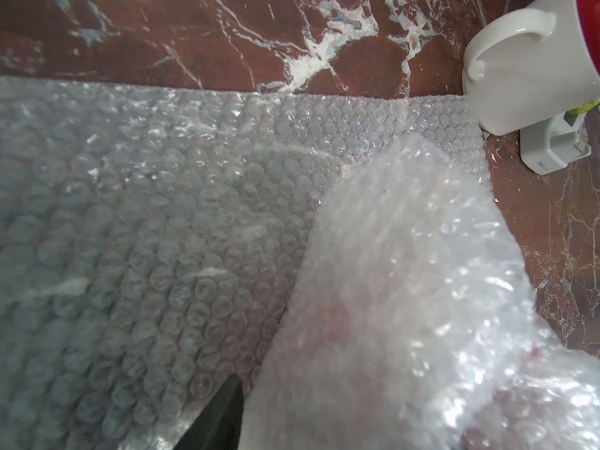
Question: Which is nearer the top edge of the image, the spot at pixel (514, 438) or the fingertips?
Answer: The fingertips

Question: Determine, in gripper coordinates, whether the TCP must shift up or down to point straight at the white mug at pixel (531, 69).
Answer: Up

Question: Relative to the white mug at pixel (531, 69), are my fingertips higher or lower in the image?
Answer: Lower

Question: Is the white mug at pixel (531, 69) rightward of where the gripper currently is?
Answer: Yes

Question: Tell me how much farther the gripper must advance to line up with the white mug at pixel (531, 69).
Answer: Roughly 16.6 cm

